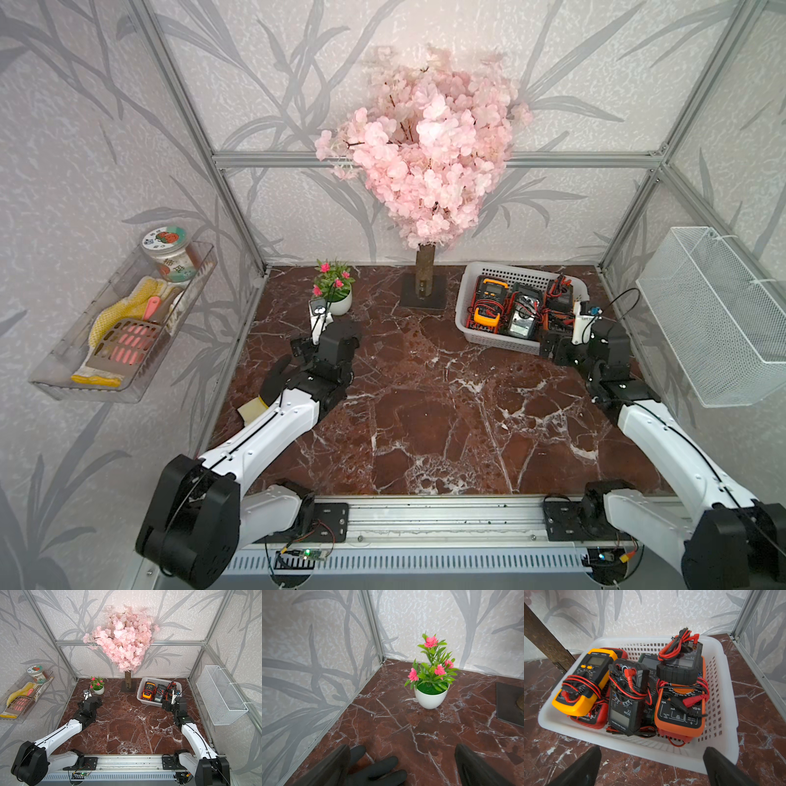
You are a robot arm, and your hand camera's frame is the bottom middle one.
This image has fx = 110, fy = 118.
Hey, is the flowerpot seen at [430, 698] within 400 mm of your fingertips right now? Reply YES or NO.

YES

